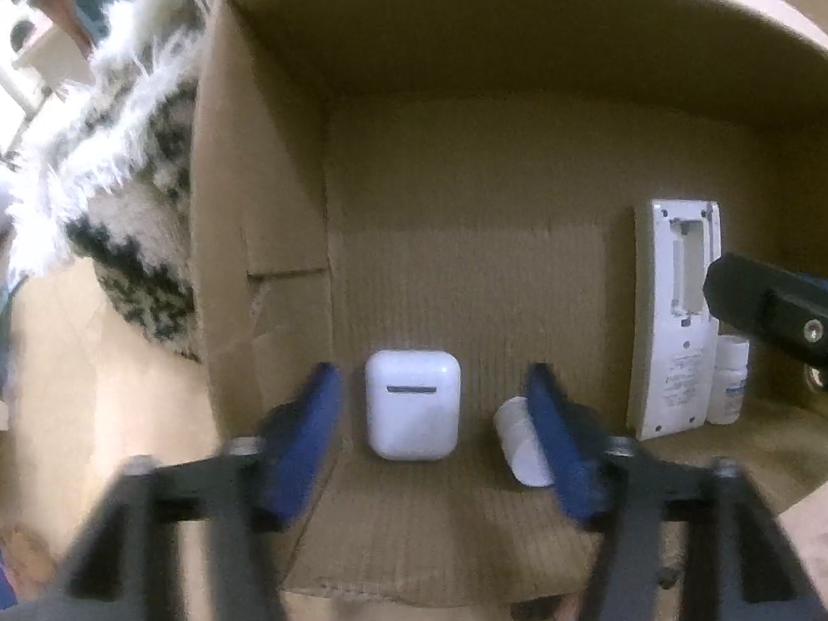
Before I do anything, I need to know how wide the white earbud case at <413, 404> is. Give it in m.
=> 0.042 m, roughly.
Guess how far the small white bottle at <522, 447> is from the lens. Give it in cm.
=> Maybe 13.9 cm.
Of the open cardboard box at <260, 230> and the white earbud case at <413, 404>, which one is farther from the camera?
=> I'd go with the white earbud case.
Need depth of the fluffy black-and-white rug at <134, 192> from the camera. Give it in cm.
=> The camera is 14.9 cm from the fluffy black-and-white rug at <134, 192>.
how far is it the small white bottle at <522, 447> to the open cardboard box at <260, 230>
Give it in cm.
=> My estimate is 12.4 cm.
